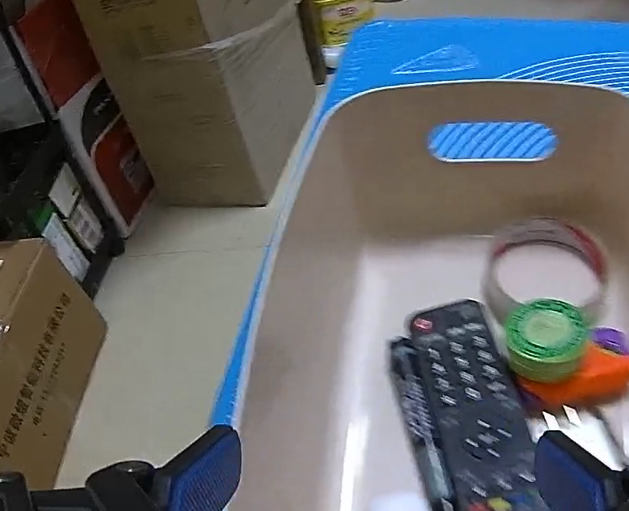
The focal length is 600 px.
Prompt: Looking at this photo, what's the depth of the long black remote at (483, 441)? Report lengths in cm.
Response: Roughly 29.1 cm.

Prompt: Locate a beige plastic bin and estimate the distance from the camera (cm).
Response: (311, 221), 33.1 cm

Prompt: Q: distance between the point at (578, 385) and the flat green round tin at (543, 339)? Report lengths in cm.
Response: That's roughly 3.3 cm.

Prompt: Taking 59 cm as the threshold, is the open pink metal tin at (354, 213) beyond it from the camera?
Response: There isn't an open pink metal tin in this view.

